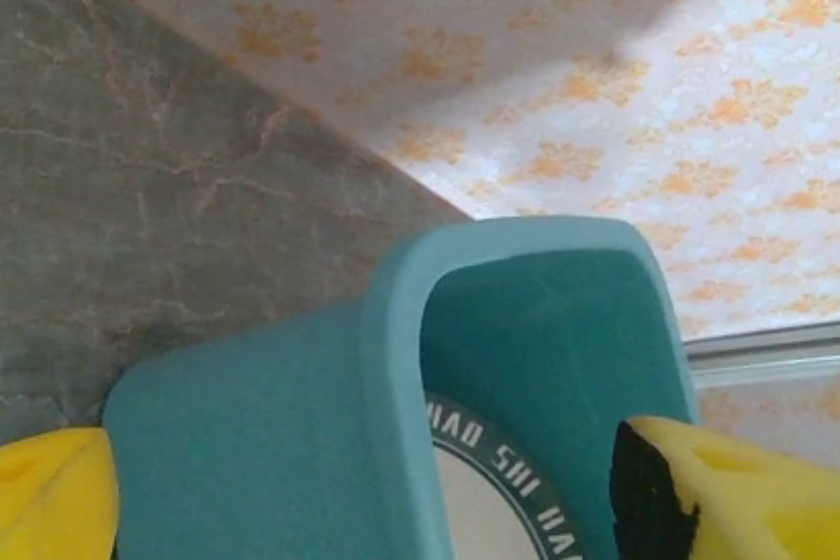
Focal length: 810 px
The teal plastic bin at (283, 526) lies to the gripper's left.
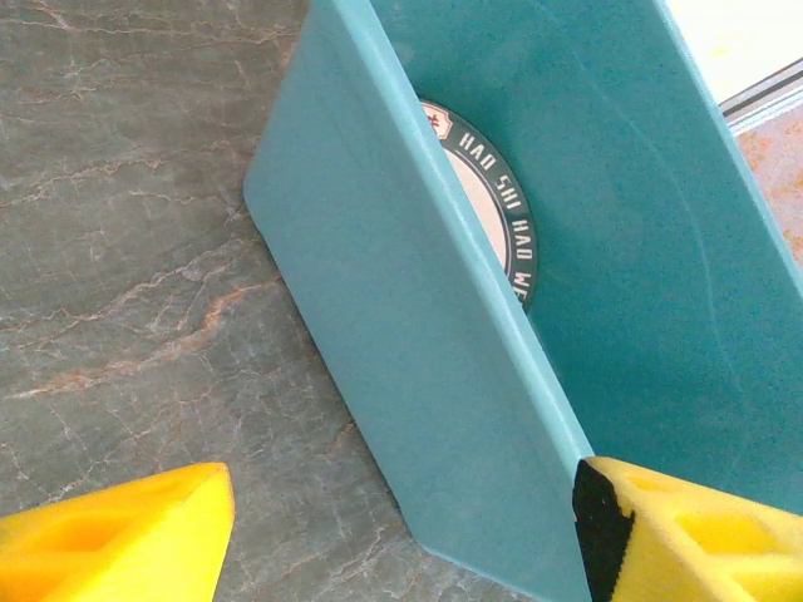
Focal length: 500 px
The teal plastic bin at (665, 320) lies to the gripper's right.
